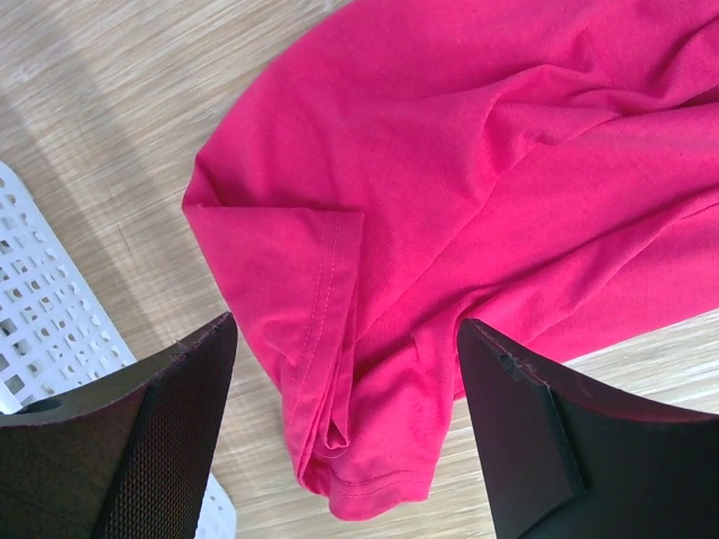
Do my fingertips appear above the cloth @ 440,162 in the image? No
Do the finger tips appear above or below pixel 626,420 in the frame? Above
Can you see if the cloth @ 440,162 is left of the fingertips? No
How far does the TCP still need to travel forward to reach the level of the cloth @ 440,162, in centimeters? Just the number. 8.3
